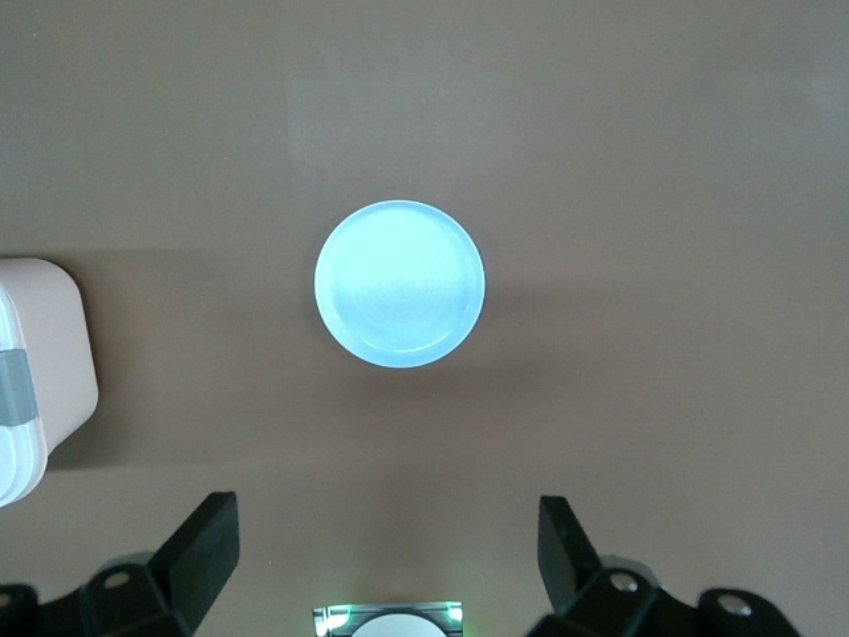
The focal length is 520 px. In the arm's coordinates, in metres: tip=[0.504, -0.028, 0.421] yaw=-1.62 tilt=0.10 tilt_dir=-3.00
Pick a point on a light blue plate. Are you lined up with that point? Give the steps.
Light blue plate: pixel (399, 271)
Spot straight below the gripper: (407, 296)
Error right in the image ≈ -0.007 m
Error up in the image ≈ 0.029 m
Image right, in the arm's axes = (cos(yaw), sin(yaw)) = (cos(-1.62), sin(-1.62)) = (-0.049, -0.999)
Image up, in the arm's axes = (-sin(yaw), cos(yaw)) = (0.999, -0.049)
Move = error right × image right + error up × image up = -0.007 × (-0.049, -0.999) + 0.029 × (0.999, -0.049) = (0.029, 0.006) m
New position = tip + move = (0.504, -0.028) + (0.029, 0.006) = (0.533, -0.022) m
Length of the move = √(0.029² + 0.006²) = 0.030 m
Lined up (within 0.02 m)? 0.030 ≥ 0.02, so no
